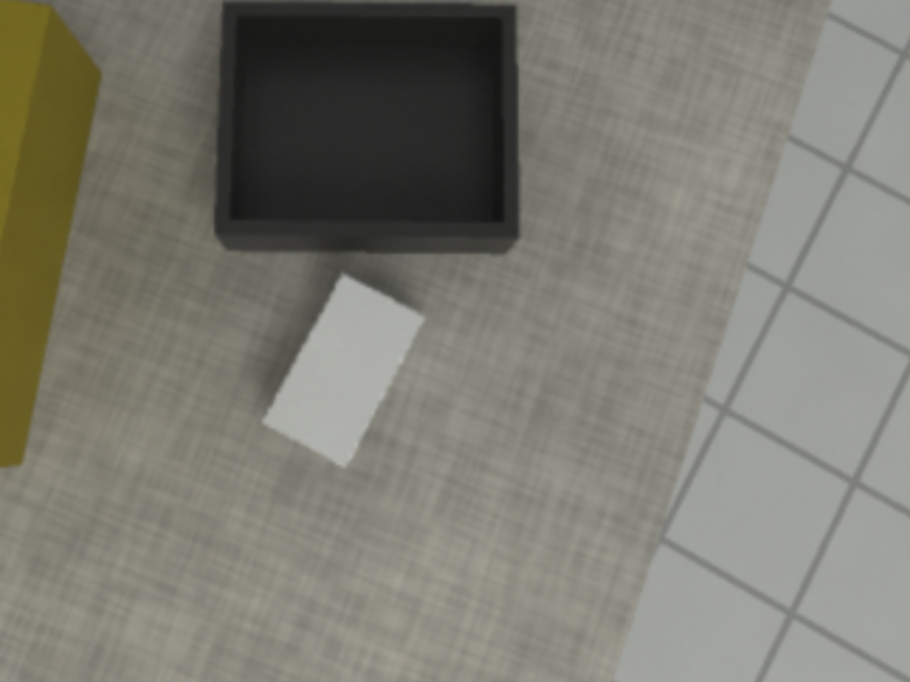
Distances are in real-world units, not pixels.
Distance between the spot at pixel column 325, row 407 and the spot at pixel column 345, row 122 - 11.6 cm
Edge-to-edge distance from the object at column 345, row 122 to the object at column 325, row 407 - 1.1 cm
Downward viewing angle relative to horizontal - 83 deg
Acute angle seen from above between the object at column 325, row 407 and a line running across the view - 62 deg
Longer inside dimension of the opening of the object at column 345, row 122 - 10.1 cm
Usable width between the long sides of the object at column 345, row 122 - 8.0 cm
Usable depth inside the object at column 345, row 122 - 3.1 cm
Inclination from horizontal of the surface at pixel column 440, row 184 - 0 deg
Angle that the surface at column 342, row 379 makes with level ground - 0 deg
